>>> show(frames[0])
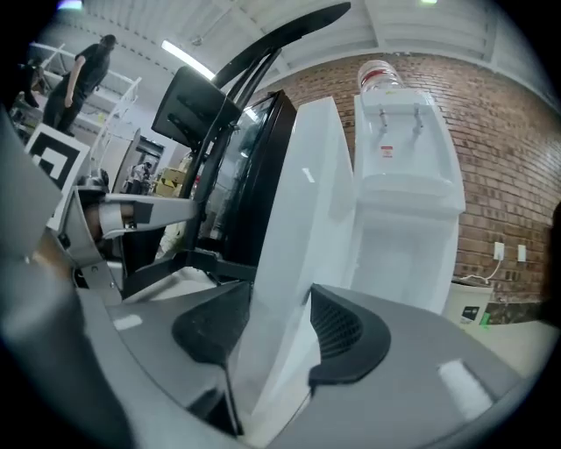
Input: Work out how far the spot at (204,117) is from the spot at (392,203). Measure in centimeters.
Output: approximately 63.0 cm
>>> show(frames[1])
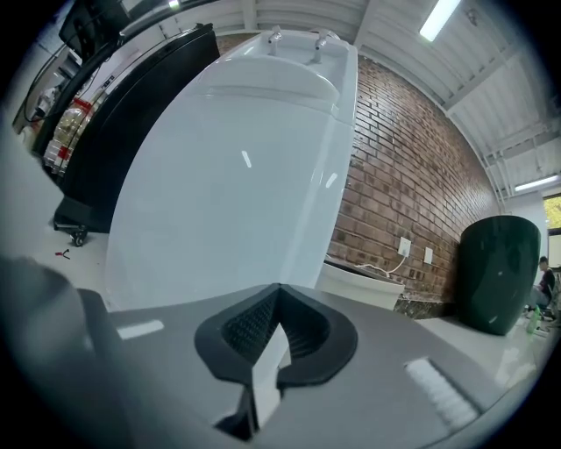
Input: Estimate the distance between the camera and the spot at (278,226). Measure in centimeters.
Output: approximately 12.4 cm
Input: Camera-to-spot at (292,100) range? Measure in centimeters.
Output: approximately 12.4 cm
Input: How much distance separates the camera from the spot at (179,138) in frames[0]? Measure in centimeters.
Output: approximately 49.7 cm
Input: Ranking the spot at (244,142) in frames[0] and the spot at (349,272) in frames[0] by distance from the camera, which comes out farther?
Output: the spot at (244,142) in frames[0]
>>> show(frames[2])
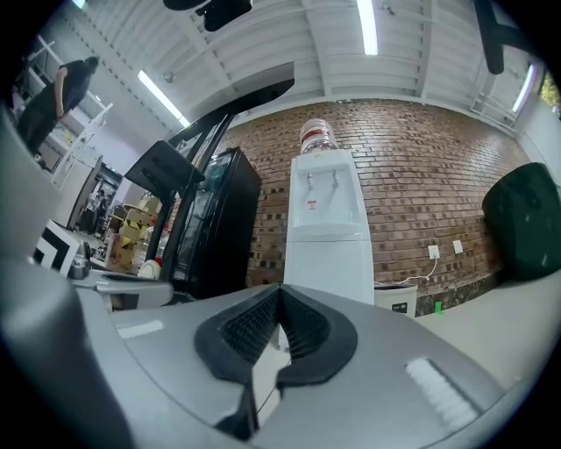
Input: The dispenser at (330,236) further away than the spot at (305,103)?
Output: no
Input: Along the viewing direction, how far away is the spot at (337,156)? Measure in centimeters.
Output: approximately 54.7 cm
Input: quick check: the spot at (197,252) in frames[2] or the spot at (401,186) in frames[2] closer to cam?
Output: the spot at (197,252) in frames[2]
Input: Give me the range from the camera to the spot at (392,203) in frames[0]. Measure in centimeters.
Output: approximately 24.6 cm
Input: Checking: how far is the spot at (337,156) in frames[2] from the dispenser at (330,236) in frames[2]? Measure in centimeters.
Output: approximately 37.9 cm
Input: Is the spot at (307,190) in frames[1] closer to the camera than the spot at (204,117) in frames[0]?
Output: yes
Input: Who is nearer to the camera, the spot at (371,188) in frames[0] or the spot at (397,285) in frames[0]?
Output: the spot at (397,285) in frames[0]
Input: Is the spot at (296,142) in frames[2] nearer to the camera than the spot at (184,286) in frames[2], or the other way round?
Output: the spot at (184,286) in frames[2]
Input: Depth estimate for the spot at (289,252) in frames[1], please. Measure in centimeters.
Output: approximately 12.3 cm
